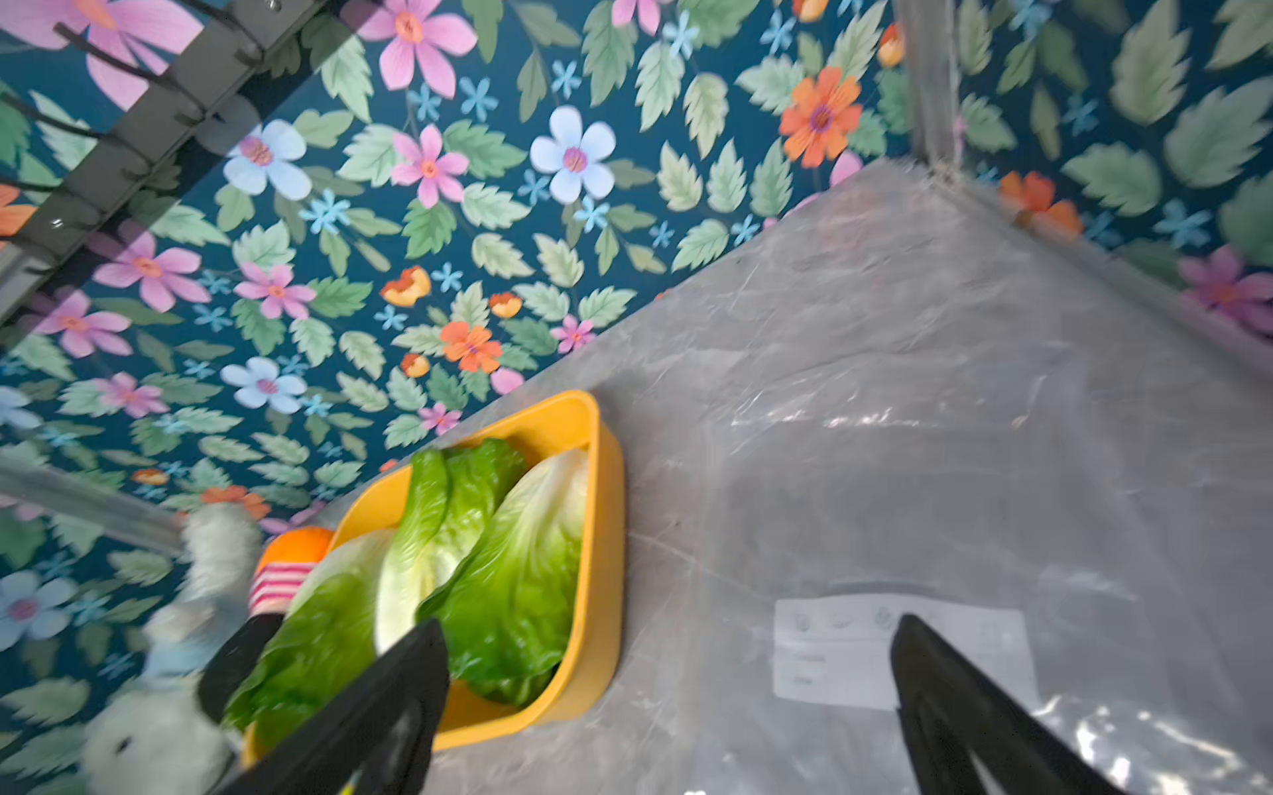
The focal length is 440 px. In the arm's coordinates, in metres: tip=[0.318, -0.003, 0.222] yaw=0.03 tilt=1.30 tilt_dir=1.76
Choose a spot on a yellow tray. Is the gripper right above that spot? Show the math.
Yellow tray: pixel (559, 426)
Going straight down, the gripper lands at: (866, 778)
Offset right in the picture ≈ -0.190 m
Offset up in the picture ≈ 0.246 m
Picture right, in the arm's axes = (cos(yaw), sin(yaw)) = (cos(0.03), sin(0.03)) = (1.000, 0.030)
Picture up, in the arm's axes = (-sin(yaw), cos(yaw)) = (-0.030, 1.000)
Move = offset right × picture right + offset up × picture up = -0.190 × (1.000, 0.030) + 0.246 × (-0.030, 1.000) = (-0.197, 0.240) m
Target = tip + move = (0.318, -0.003) + (-0.197, 0.240) = (0.121, 0.237) m
Length of the move = √((-0.197)² + 0.240²) = 0.310 m
Lined up (within 0.02 m)? 0.310 ≥ 0.02, so no
